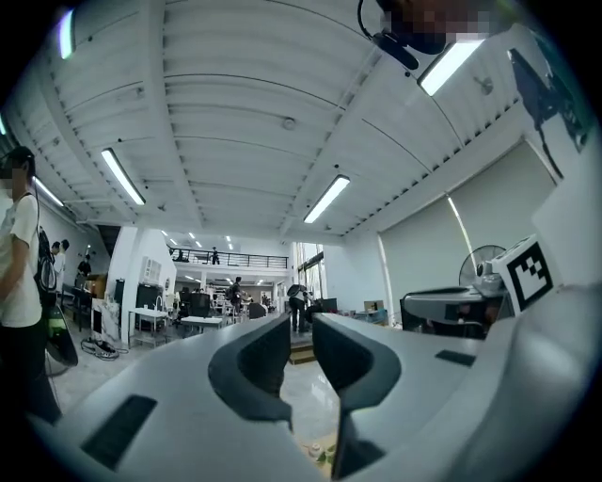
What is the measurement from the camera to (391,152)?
160.1 cm

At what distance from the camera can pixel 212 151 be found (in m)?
1.500

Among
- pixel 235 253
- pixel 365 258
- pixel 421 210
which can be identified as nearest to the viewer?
pixel 421 210

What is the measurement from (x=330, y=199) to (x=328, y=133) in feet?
3.004

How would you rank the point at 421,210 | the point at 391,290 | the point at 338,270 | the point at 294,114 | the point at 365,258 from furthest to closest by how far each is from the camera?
the point at 338,270, the point at 365,258, the point at 391,290, the point at 421,210, the point at 294,114

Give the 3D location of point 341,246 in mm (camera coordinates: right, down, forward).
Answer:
(1321, 169, 4272)

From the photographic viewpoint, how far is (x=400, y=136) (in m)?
1.349

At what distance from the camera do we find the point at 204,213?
2.774 meters

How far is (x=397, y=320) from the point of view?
7.902 ft

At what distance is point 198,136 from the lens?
4.123 feet

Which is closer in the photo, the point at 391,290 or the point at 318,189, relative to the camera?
the point at 318,189

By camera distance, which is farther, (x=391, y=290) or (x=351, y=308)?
(x=351, y=308)

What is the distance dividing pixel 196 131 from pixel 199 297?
10.796 ft

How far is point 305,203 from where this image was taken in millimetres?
2742

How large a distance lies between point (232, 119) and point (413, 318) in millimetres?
3352

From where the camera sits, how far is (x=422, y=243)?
2302 millimetres

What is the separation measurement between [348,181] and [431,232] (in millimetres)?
2044

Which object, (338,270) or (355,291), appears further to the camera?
(338,270)

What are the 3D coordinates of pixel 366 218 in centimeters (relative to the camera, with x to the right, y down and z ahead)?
(171.4, -55.9, 339.7)

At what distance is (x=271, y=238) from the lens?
11.631 ft

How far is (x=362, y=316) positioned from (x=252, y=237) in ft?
10.122

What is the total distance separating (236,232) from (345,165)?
2747 millimetres

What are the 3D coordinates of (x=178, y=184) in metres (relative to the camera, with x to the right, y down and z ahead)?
(-1.859, -0.874, 1.702)
